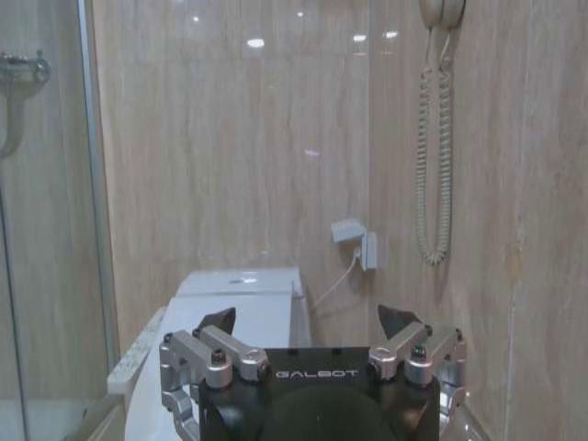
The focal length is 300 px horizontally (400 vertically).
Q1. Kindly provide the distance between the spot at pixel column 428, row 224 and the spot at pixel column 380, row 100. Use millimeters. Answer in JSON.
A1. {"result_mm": 537}

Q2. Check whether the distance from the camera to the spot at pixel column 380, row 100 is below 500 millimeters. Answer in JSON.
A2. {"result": false}

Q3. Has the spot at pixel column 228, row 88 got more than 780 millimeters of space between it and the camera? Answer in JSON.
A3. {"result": true}

